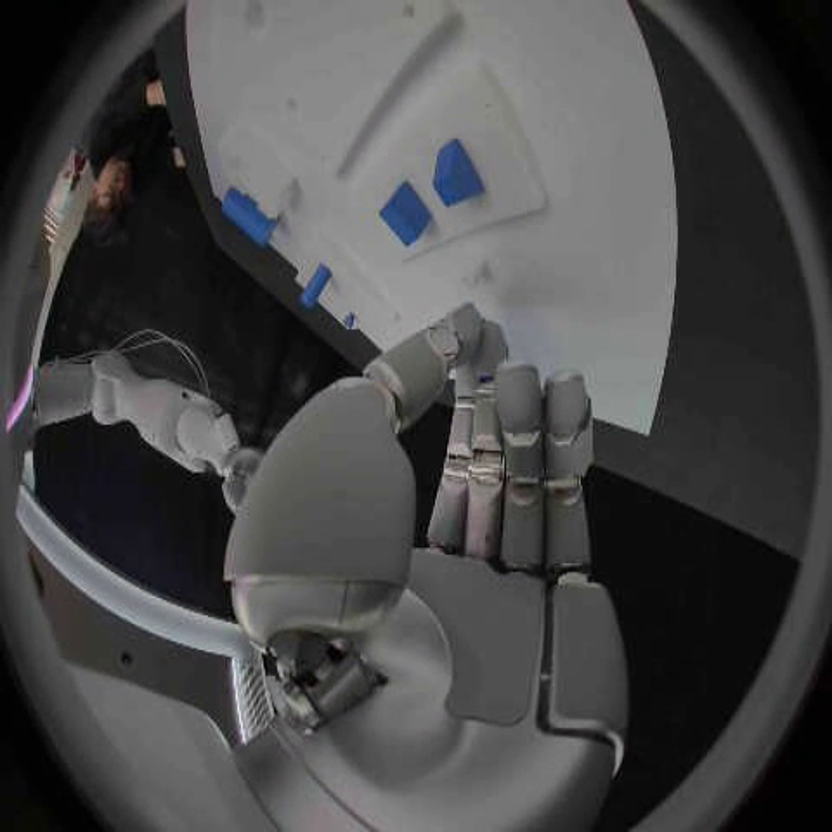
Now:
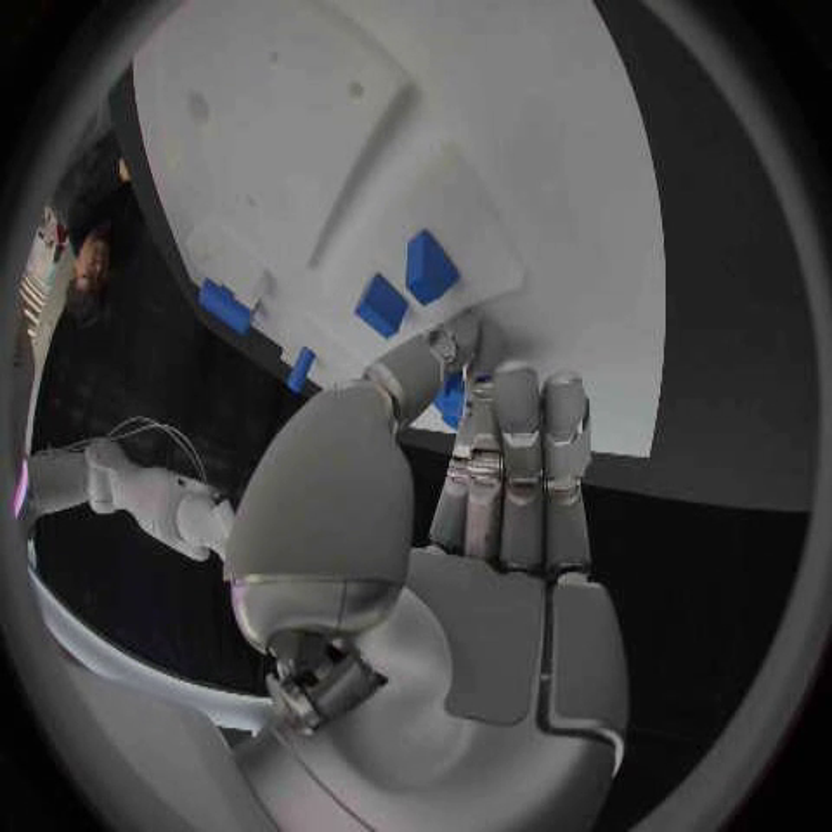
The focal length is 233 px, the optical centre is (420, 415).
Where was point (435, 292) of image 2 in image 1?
[461, 194]
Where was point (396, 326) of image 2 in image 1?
[417, 233]
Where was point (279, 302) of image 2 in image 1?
[302, 214]
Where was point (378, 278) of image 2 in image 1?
[406, 185]
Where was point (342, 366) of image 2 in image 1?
[356, 289]
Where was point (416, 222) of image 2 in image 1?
[449, 134]
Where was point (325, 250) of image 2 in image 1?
[355, 159]
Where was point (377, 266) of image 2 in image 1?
[405, 174]
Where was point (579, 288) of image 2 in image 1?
[596, 226]
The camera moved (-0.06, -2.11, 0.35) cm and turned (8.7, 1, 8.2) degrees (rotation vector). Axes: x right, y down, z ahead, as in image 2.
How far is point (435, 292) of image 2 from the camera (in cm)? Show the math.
In image 1: (461, 194)
Lens distortion: too large to triangulate
Depth by eye ≈ 8.1 cm
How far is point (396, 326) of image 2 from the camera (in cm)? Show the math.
In image 1: (417, 233)
Lens distortion: too large to triangulate
Depth by eye ≈ 11.3 cm
